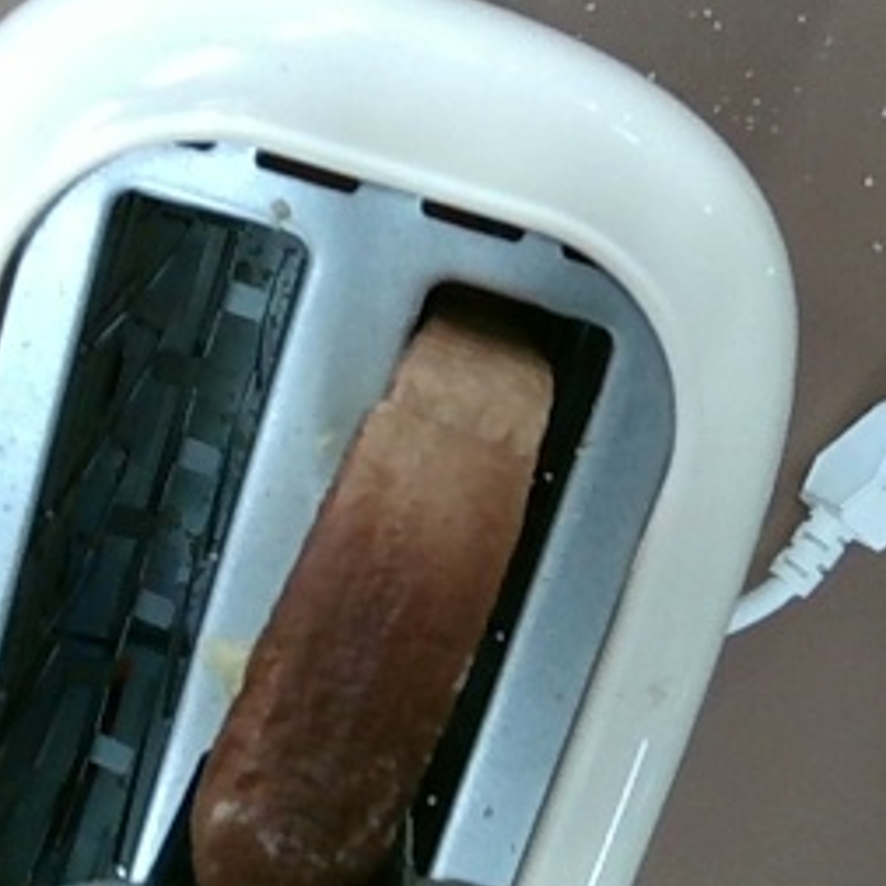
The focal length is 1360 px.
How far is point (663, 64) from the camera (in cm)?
32.6
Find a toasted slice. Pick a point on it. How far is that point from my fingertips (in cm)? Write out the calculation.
Where the fingertips would meet: pixel (295, 829), depth ≈ 16.4 cm
Toasted slice: pixel (386, 618), depth ≈ 13.0 cm
Ahead = object depth - fingertip depth = 13.0 - 16.4 = -3.4 cm
Right of the fingertips ≈ 1.1 cm
Down from the fingertips ≈ -3.3 cm
Straight-line distance = √(ahead² + right² + down²) = √((-3.4)² + 1.1² + (-3.3)²) = 4.9 cm
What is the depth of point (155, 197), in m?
0.174
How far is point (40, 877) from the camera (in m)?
0.220
